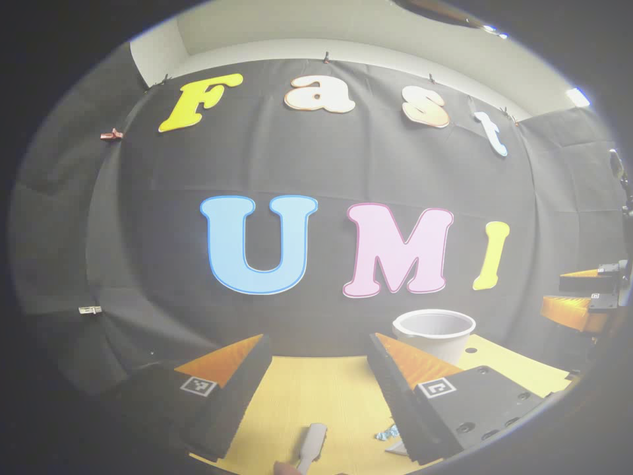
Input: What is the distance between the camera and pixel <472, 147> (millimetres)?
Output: ~441 millimeters
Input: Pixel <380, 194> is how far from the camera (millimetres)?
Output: ~417 millimeters
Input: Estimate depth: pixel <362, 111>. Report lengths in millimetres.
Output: ~422 millimeters
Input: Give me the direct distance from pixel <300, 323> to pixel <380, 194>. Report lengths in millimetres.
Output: ~367 millimeters
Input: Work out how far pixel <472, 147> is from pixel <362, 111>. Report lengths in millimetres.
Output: ~349 millimeters
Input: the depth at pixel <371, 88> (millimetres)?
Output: ~441 millimeters
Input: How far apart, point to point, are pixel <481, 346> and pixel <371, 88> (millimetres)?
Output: ~986 millimeters
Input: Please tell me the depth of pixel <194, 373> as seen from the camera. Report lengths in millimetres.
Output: ~70 millimeters
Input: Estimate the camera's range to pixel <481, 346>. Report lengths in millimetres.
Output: ~456 millimeters
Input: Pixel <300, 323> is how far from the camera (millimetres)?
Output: ~444 millimeters
